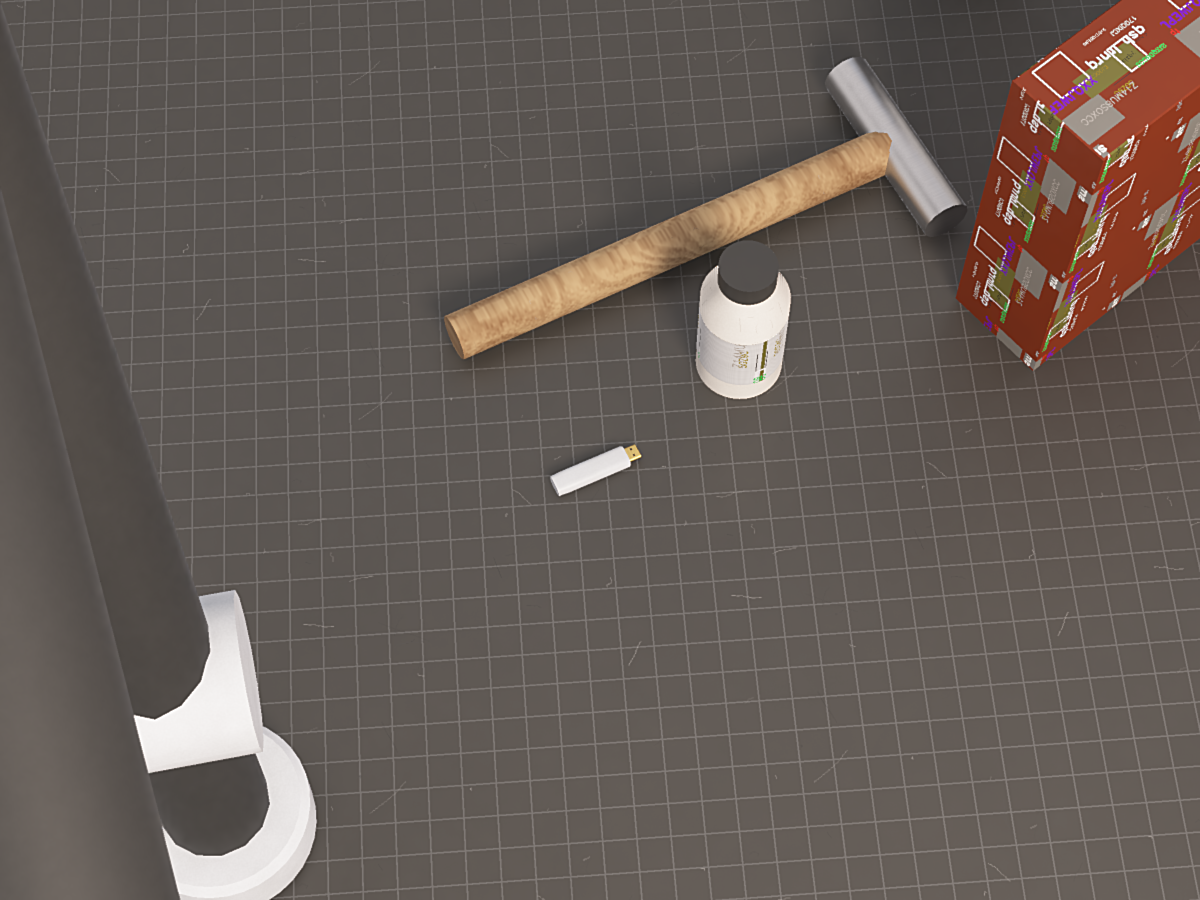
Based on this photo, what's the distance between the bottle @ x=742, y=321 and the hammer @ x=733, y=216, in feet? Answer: 0.4 feet
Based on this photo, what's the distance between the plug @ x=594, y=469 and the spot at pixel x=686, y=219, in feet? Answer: 0.5 feet
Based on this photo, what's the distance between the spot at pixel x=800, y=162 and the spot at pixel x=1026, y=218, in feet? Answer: 0.6 feet
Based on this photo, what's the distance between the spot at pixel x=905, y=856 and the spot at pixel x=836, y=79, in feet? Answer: 1.4 feet
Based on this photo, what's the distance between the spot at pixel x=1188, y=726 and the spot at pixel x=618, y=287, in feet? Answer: 1.2 feet
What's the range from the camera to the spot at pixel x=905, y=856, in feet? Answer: 3.7 feet
